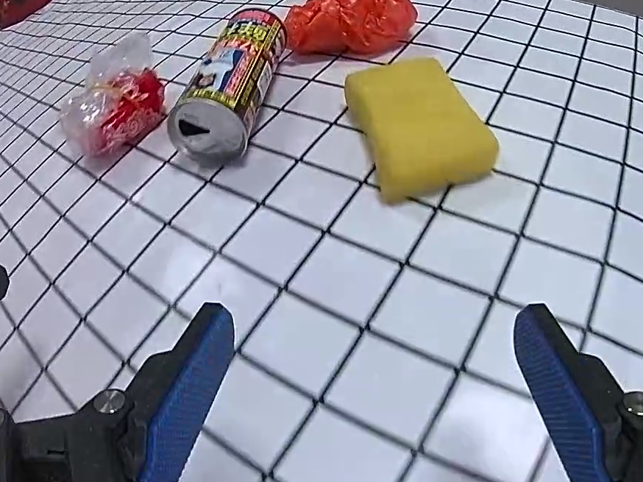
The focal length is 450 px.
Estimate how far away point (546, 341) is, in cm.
9.0
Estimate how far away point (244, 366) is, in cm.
18.3
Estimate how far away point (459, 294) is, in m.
0.198
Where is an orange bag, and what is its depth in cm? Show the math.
Location: (360, 16)
Opposite edges: (285, 18), (415, 18)
Apparent size = 415 - 285 = 130 px
Real size: about 10.3 cm
Depth = focal length * real size / apparent size = 450 * 10.3 / 130 = 35.7 cm
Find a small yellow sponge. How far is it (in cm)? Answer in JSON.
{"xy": [426, 136], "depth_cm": 23.9}
